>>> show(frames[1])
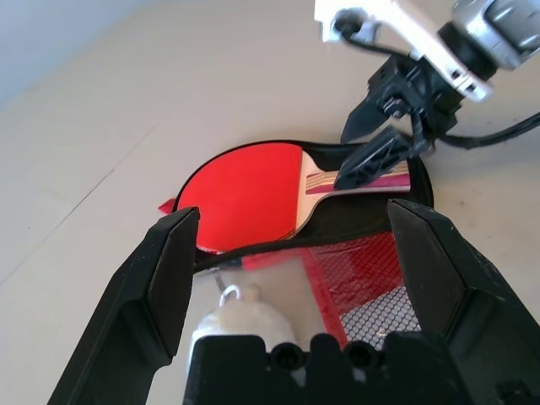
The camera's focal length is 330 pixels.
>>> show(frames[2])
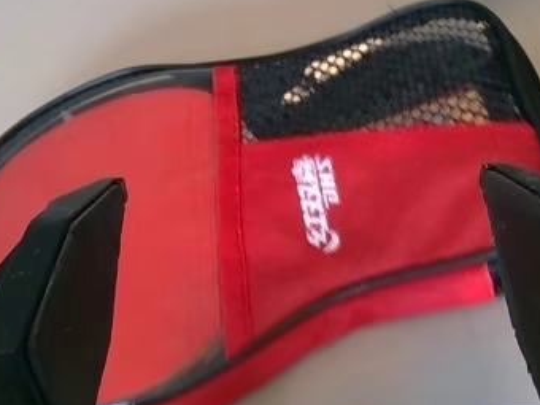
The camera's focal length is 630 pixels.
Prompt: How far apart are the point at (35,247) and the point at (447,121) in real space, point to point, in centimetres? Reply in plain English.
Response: The distance of the point at (35,247) from the point at (447,121) is about 16.7 cm.

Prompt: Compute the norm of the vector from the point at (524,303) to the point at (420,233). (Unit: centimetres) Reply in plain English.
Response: The actual distance between the point at (524,303) and the point at (420,233) is close to 10.6 cm.

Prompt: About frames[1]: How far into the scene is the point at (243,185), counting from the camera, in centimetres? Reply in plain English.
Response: The point at (243,185) appears at a camera distance of 35.4 cm.

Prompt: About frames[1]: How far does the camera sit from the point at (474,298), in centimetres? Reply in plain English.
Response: The point at (474,298) is at a depth of 7.9 cm.

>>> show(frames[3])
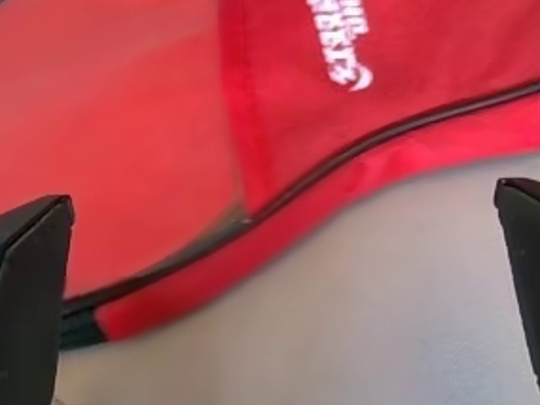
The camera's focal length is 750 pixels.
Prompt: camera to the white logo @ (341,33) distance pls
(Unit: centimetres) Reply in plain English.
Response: The depth of the white logo @ (341,33) is 23.4 cm.

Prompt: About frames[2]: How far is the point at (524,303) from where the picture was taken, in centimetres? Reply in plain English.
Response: The camera depth at the point at (524,303) is 10.8 cm.

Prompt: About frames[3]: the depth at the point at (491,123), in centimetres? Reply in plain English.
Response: The point at (491,123) is at a depth of 21.5 cm.

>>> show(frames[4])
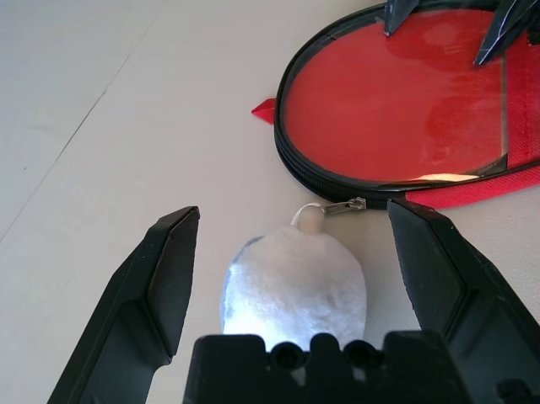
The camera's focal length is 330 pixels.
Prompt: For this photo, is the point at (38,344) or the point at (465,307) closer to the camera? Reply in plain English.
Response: In the depth comparison of the point at (38,344) and the point at (465,307), the closer one is the point at (465,307).

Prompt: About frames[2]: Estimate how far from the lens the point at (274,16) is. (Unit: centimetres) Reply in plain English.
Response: The z-distance from the camera to the point at (274,16) is 32.5 cm.

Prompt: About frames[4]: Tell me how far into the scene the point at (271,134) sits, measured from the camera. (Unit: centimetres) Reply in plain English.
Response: The camera depth at the point at (271,134) is 26.7 cm.

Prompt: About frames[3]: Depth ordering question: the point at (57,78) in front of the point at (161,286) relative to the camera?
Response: No.

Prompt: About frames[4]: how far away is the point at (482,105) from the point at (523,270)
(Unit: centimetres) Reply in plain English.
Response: The 3D distance between the point at (523,270) and the point at (482,105) comes to 10.1 cm.

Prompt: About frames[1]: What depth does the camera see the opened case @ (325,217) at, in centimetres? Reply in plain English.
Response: The estimated depth of the opened case @ (325,217) from the camera is 30.8 cm.

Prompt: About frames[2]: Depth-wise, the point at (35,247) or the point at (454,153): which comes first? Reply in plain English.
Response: Between the point at (35,247) and the point at (454,153), the one closer to the camera is the point at (35,247).

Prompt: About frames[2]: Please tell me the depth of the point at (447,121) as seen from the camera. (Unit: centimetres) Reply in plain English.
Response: The distance between the lens and the point at (447,121) is 22.6 cm.

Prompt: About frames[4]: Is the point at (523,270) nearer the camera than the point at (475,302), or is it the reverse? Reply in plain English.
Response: The nearer to the camera, of the point at (523,270) and the point at (475,302), is the point at (475,302).

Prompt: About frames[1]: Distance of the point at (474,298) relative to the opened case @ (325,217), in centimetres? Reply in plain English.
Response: The direct distance between the opened case @ (325,217) and the point at (474,298) works out to 23.0 cm.

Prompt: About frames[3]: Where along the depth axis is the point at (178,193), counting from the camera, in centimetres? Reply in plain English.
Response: The point at (178,193) is at a depth of 23.9 cm.

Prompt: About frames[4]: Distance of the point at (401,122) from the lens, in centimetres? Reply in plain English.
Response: From the lens, the point at (401,122) is about 21.9 cm away.

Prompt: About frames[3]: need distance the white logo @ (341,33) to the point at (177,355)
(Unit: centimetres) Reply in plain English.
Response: A string stretched from the white logo @ (341,33) to the point at (177,355) would measure 11.1 cm.

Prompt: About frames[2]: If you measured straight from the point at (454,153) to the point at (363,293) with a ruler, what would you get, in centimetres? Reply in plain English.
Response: The distance separating the point at (454,153) and the point at (363,293) is roughly 5.8 cm.

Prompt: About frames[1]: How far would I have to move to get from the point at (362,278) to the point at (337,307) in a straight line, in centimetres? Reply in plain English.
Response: Measured point to point, the point at (362,278) and the point at (337,307) are 3.0 cm apart.

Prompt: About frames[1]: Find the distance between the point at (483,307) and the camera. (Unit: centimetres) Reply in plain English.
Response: Along the camera's viewing axis, the point at (483,307) is 7.8 cm out.

